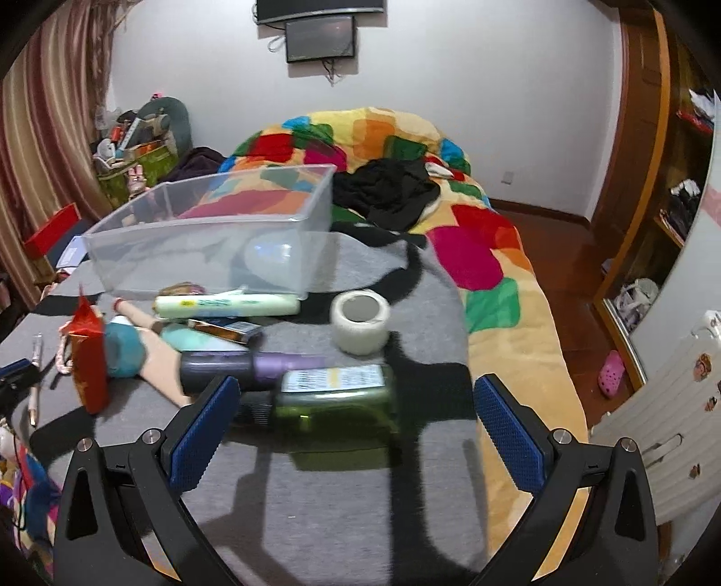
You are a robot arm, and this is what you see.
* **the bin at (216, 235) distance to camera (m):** 0.18
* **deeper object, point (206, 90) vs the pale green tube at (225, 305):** point (206, 90)
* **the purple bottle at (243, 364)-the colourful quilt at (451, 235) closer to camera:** purple bottle
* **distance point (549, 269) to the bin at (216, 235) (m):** 1.59
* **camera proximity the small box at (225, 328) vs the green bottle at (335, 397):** green bottle
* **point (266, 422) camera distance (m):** 0.12
